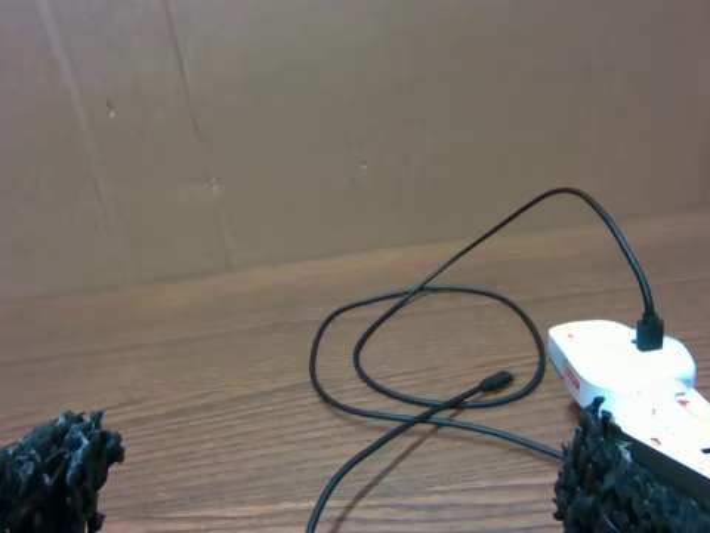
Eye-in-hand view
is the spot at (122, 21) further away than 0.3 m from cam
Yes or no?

yes

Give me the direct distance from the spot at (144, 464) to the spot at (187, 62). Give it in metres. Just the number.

0.424

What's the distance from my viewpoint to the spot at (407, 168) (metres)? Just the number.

0.592

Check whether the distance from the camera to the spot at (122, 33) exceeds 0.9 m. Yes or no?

no

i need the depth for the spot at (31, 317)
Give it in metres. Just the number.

0.593

